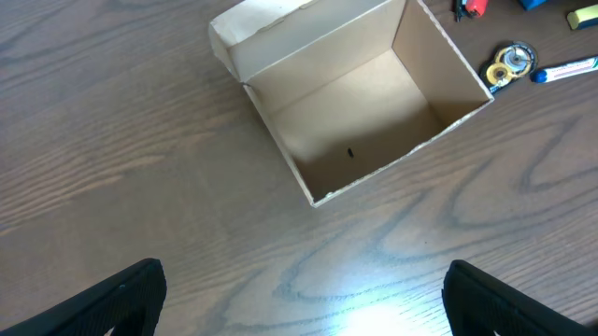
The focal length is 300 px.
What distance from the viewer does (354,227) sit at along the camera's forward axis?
35.9cm

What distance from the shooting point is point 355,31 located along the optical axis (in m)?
0.312

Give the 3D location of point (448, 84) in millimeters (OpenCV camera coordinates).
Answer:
(154, -88, 318)

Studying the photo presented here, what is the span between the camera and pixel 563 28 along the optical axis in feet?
1.228

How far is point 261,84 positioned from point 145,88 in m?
0.202

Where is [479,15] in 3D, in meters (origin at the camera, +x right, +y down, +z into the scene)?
(0.218, -0.187, 0.367)

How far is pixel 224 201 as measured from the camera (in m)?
0.378

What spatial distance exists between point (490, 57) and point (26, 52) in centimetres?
64.3

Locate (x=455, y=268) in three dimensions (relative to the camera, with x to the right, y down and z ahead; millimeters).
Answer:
(46, 30, 89)

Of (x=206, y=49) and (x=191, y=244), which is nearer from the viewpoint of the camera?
(x=191, y=244)

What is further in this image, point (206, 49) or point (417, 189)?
point (206, 49)

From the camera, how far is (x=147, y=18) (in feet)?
1.417

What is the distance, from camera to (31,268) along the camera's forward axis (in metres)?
0.387

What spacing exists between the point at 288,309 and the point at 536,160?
339 millimetres

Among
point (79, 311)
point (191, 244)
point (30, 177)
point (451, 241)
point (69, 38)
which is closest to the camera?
point (79, 311)

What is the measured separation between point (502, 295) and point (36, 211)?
0.517 metres

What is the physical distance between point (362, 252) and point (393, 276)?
44 mm

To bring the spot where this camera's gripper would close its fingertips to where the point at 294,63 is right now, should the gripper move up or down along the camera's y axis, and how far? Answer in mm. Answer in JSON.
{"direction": "up", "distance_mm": 140}

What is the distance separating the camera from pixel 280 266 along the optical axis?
14.16 inches

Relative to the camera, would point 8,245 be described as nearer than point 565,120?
No

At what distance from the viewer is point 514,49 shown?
1.195 ft

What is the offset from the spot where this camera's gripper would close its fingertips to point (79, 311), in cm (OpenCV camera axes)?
(-4.5, -0.4, -3.3)

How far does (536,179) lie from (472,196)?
0.076 m

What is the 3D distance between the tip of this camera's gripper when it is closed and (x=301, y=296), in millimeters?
282

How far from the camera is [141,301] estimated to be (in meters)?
0.083

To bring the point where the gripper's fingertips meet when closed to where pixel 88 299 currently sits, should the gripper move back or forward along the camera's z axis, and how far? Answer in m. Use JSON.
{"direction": "back", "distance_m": 0.029}

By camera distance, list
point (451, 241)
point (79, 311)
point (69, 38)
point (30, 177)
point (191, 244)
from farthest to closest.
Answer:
point (69, 38) > point (30, 177) > point (191, 244) > point (451, 241) > point (79, 311)
